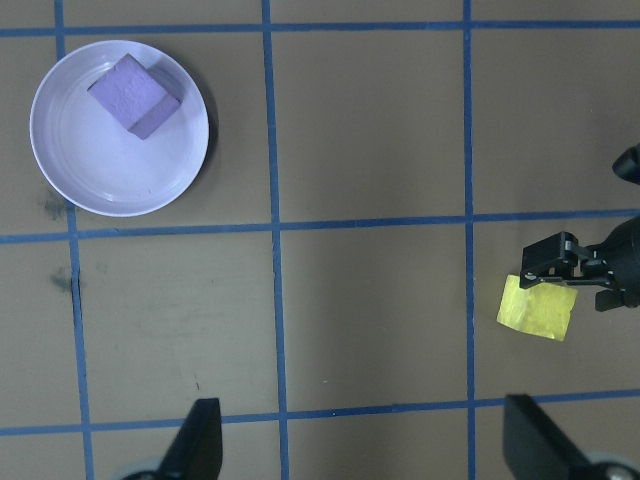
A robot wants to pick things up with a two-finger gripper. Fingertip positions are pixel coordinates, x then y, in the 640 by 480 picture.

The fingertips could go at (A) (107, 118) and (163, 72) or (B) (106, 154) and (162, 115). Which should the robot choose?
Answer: A

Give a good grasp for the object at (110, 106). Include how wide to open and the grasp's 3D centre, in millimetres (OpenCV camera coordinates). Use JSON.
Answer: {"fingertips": [[111, 123], [164, 73]], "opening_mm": 82, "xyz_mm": [-209, -155, 516]}

